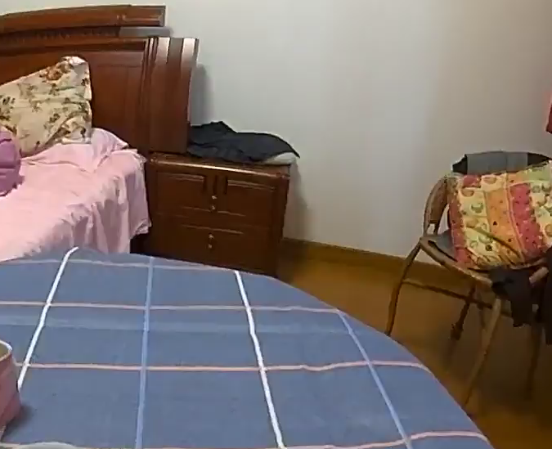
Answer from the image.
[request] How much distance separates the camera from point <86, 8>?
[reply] Roughly 1919 mm.
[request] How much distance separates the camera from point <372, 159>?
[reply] Roughly 2226 mm.
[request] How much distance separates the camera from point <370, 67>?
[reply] Roughly 2110 mm.
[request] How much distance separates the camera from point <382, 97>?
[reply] Roughly 2145 mm.
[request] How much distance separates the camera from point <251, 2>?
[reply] Roughly 2027 mm.
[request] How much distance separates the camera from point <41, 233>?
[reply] Roughly 1060 mm.
